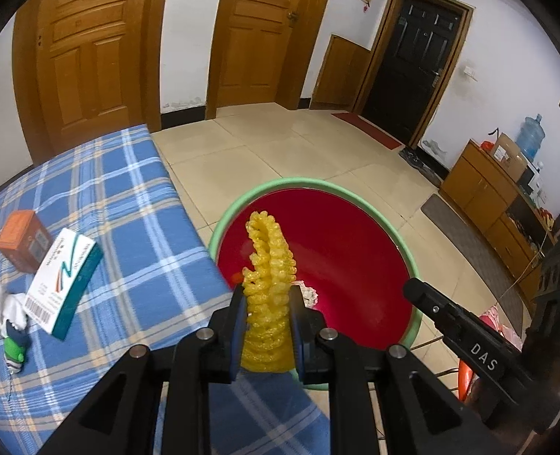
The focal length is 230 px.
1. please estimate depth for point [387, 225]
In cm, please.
27.6 centimeters
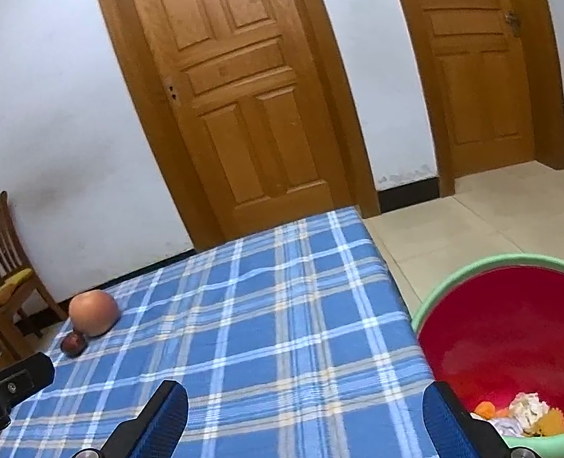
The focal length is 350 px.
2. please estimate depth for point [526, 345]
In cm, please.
35.5 centimeters
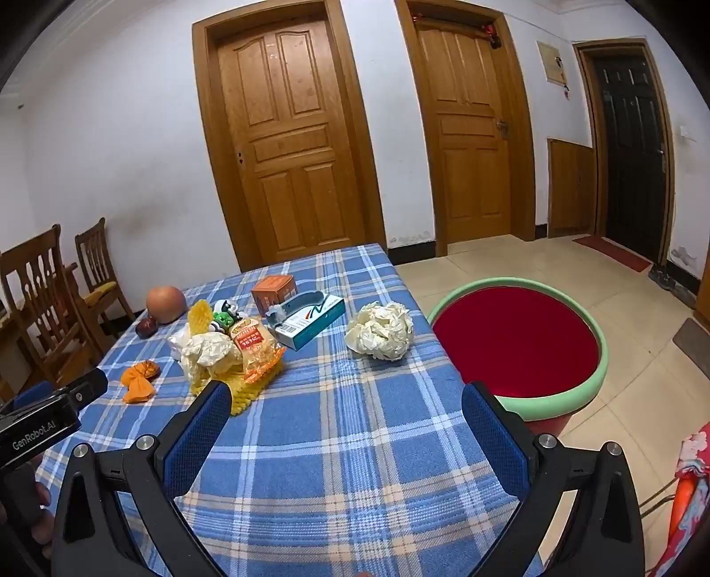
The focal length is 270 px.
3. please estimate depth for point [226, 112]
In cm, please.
138.5 centimeters
